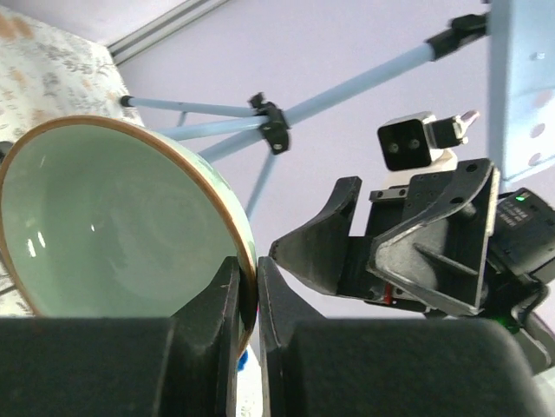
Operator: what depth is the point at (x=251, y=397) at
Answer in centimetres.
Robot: approximately 63.7 centimetres
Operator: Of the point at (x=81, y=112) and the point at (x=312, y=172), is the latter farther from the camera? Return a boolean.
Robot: true
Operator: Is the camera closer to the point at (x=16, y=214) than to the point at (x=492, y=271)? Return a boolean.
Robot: true
